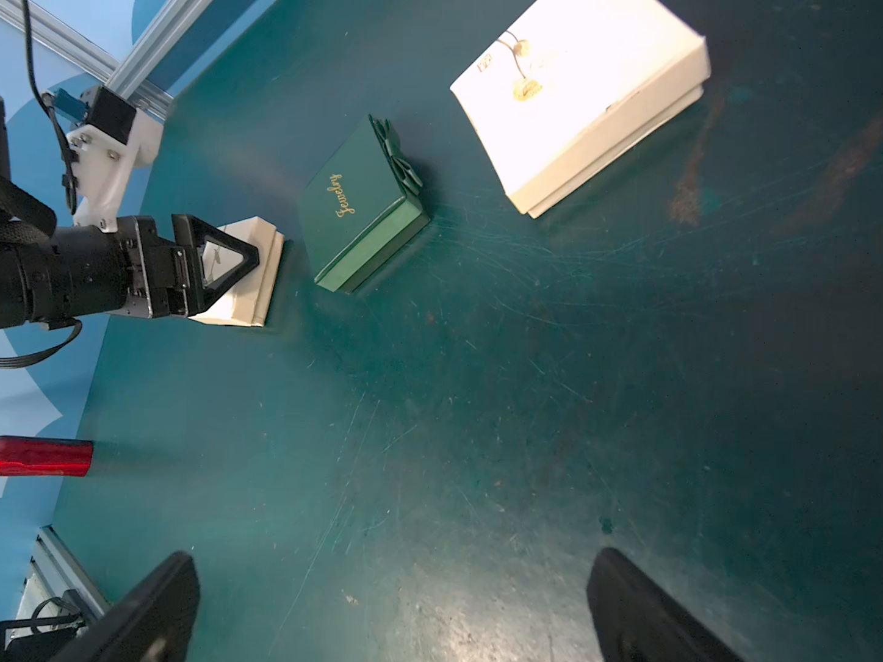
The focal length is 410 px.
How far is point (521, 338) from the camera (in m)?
0.214
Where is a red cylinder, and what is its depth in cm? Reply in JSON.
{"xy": [11, 456], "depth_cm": 51.8}
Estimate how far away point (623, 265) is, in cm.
19.0
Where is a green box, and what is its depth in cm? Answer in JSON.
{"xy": [360, 209], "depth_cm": 26.9}
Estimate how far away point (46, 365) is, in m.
0.651
